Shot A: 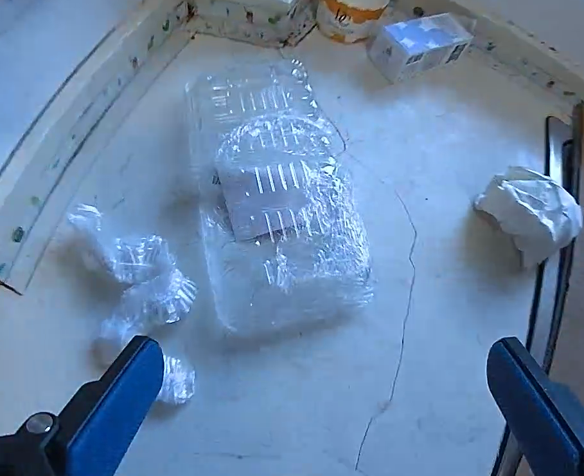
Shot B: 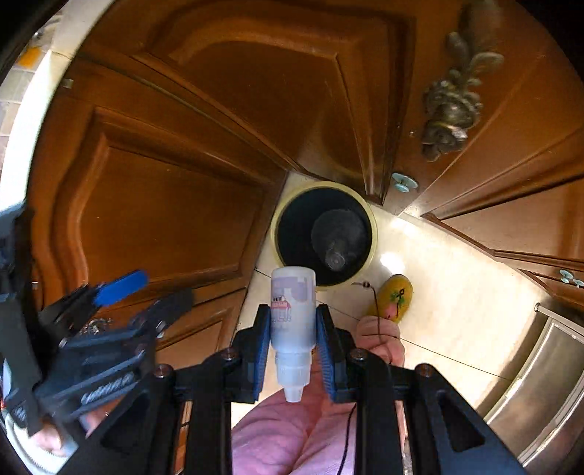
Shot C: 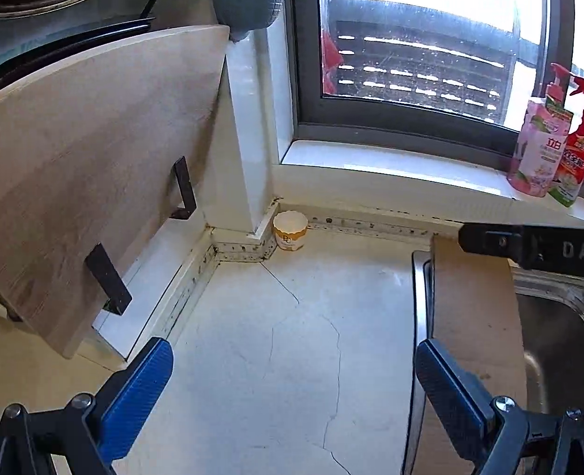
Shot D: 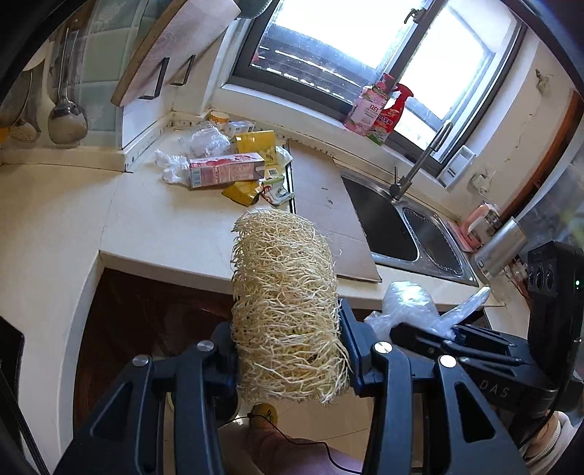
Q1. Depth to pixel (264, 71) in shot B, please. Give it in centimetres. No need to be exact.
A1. It's about 15 centimeters away.

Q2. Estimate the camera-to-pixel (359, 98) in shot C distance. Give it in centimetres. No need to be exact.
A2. 54 centimeters from the camera.

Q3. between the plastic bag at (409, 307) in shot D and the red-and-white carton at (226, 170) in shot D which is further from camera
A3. The red-and-white carton, I'd say.

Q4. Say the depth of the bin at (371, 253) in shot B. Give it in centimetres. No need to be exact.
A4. It's about 45 centimeters away.

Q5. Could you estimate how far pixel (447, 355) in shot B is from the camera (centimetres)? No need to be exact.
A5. It's roughly 57 centimeters from the lens.

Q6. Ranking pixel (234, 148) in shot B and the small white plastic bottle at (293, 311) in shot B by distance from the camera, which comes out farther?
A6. I'd go with pixel (234, 148) in shot B.

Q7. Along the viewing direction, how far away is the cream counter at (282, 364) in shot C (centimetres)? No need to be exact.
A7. It's 35 centimeters away.

